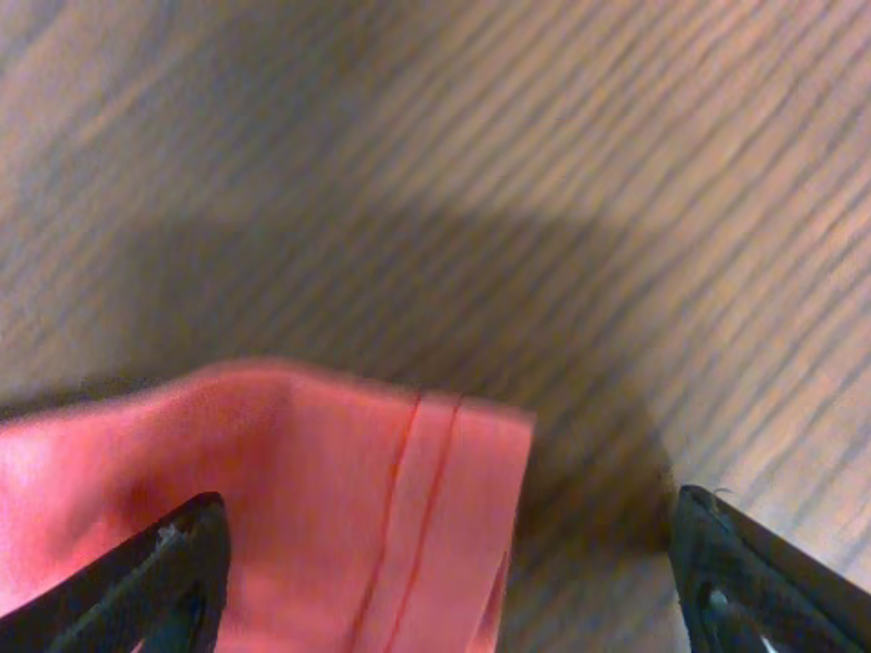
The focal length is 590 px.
Centering the claw on the red cloth at column 363, row 472 means moving it 0.013 meters left and 0.008 meters up.
The approach-axis offset between the TCP and the red cloth at column 363, row 472 is 0.007 meters.
